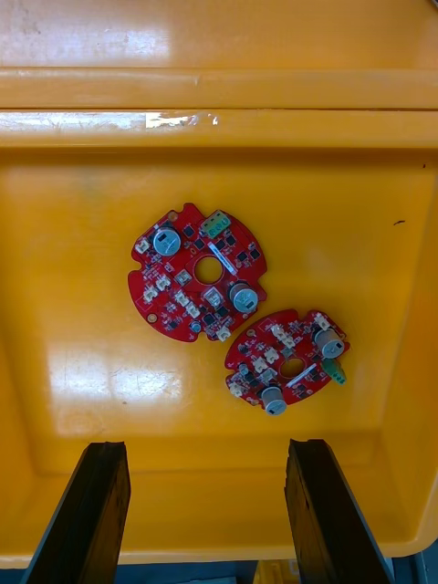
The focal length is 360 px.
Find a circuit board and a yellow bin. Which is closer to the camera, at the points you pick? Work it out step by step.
Circuit board: at (166, 288), depth ≈ 23.7 cm
Yellow bin: at (332, 142), depth ≈ 15.9 cm
Comparison: 15.9 < 23.7
Closer to the camera: yellow bin
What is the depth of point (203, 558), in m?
0.268
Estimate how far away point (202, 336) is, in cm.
26.5
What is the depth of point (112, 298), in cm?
25.3
